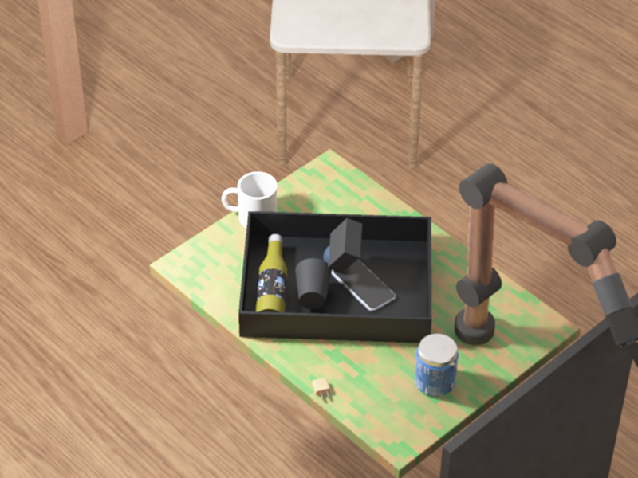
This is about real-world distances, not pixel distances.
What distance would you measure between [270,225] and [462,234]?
119.8 centimetres

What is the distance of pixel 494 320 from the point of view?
3703 millimetres

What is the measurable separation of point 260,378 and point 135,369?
32.9cm

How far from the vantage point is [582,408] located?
361.8 cm

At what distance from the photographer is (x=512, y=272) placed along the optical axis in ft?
15.991

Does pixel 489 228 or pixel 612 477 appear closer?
pixel 489 228

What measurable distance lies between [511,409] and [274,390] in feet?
4.307

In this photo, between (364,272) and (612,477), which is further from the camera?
(612,477)

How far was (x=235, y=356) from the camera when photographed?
4656mm

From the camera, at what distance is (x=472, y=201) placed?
342.9 centimetres

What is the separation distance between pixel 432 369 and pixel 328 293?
36.0 cm

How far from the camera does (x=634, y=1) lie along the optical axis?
18.740 feet

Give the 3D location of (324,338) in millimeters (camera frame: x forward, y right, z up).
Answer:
(3706, 11, -209)

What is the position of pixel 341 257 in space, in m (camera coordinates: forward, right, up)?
(3.727, 0.048, -0.039)

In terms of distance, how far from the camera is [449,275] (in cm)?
384.0

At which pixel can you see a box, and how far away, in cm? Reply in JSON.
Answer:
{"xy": [344, 244], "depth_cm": 371.8}

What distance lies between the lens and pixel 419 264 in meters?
3.856

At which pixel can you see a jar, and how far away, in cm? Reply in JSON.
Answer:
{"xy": [436, 365], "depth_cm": 353.2}

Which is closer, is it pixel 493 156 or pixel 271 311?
pixel 271 311
